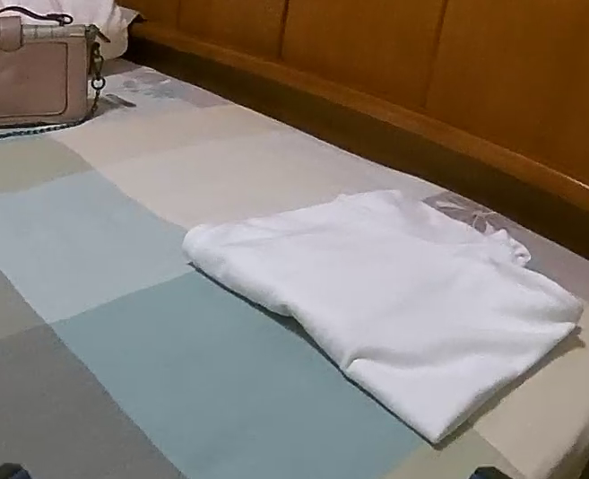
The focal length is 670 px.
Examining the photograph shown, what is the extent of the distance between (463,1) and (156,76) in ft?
1.644

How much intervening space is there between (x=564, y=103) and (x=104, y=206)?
18.95 inches

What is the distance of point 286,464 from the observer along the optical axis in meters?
0.359

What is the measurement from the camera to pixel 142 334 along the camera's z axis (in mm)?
449

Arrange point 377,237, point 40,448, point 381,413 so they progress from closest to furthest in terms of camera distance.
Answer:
point 40,448 → point 381,413 → point 377,237

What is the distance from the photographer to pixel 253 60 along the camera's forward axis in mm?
955

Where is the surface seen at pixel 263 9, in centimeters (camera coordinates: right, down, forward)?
(-4.3, -34.2, 95.2)

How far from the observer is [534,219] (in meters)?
0.695

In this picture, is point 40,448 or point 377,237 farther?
point 377,237

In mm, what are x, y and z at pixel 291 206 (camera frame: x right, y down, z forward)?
(-3, -33, 670)

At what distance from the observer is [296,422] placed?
39.0 centimetres

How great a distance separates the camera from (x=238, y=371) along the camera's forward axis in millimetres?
427

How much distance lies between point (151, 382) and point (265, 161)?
0.412m

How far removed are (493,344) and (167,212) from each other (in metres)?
0.322

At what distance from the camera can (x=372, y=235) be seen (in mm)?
578

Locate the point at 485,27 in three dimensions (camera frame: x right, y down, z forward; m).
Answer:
(0.218, -0.245, 0.717)

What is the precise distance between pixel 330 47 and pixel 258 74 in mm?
125

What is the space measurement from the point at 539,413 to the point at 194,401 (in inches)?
9.15

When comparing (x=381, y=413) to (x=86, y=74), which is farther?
(x=86, y=74)

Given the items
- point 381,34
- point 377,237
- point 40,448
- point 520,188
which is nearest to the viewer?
point 40,448

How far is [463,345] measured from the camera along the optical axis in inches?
18.32

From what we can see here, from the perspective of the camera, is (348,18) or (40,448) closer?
(40,448)

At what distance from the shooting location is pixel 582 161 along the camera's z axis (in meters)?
0.655
